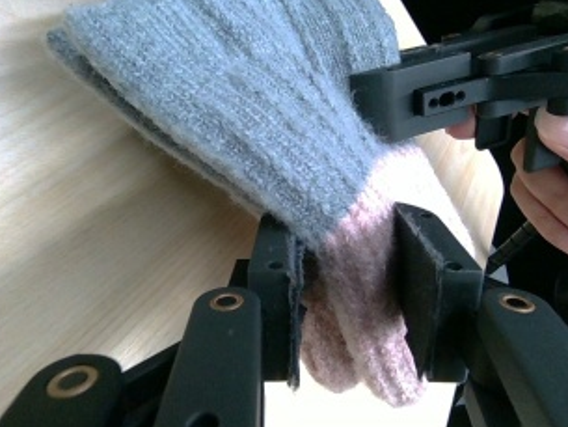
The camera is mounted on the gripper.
Looking at this photo, what's the depth of the glove at (x=243, y=92)?
[A] 5.2 cm
[B] 1.7 cm
[C] 8.9 cm
[D] 3.0 cm
Answer:
[C] 8.9 cm
Tell me the distance between the camera and the point at (x=358, y=284).
[A] 12.8 cm
[B] 9.1 cm
[C] 17.9 cm
[D] 25.1 cm
Answer:
[B] 9.1 cm
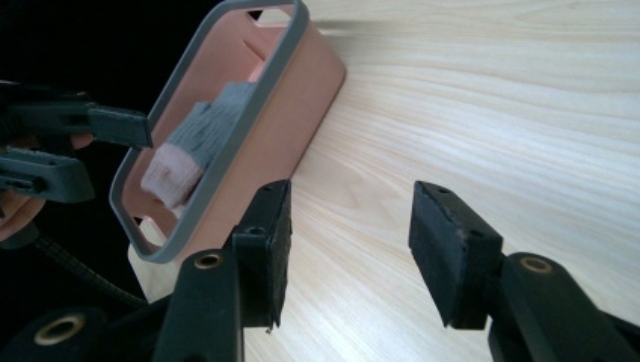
Looking at this photo, what's the depth of the point at (x=571, y=222)?
[A] 18.1 cm
[B] 4.5 cm
[C] 2.2 cm
[D] 9.0 cm
Answer:
[A] 18.1 cm
Tell me the distance between the camera and the folded grey cloth at (x=215, y=119).
[A] 33.9 cm
[B] 16.8 cm
[C] 8.3 cm
[D] 4.1 cm
Answer:
[A] 33.9 cm
